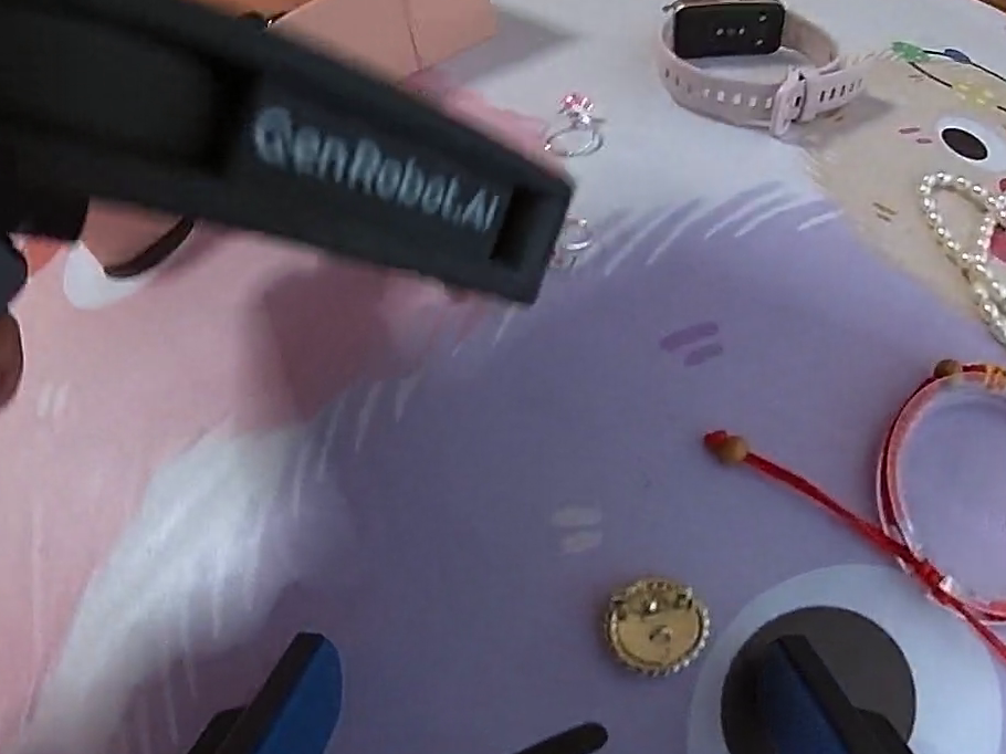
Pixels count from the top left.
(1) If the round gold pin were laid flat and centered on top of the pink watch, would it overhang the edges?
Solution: no
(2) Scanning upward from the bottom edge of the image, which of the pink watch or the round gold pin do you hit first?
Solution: the round gold pin
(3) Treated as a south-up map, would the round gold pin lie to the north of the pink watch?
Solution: yes
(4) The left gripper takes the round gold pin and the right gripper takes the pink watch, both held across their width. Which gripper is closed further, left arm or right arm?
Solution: left arm
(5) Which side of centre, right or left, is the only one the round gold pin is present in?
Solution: right
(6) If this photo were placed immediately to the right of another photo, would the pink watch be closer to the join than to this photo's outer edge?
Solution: no
